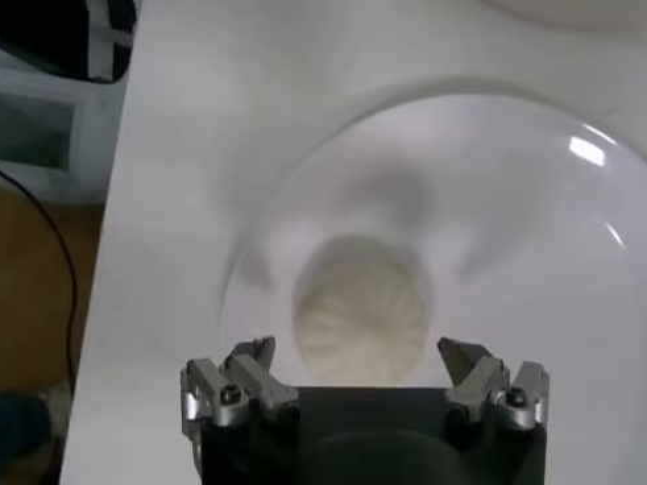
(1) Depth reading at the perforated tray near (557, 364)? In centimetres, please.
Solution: not in frame
(2) Point to a plate.
Solution: (544, 237)
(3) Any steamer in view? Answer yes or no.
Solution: no
